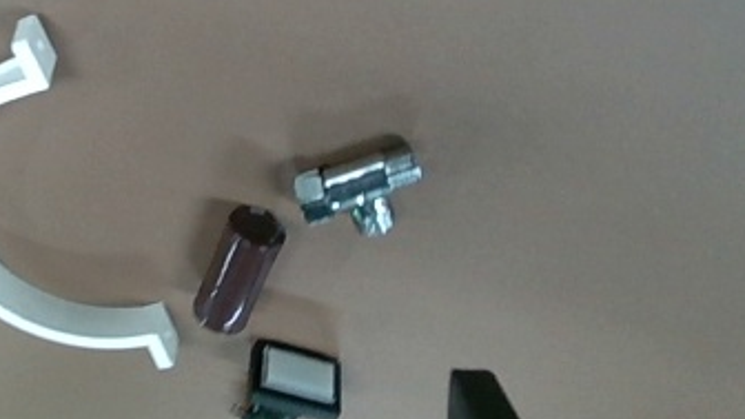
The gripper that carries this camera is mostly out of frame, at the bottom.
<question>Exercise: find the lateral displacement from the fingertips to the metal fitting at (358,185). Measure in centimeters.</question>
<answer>right: 6.0 cm</answer>
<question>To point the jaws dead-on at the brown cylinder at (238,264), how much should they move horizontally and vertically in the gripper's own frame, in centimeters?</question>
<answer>right: 0.5 cm / down: 4.3 cm</answer>
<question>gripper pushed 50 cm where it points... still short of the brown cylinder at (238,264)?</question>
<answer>no</answer>
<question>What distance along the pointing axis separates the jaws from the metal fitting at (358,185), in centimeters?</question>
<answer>23.2 cm</answer>
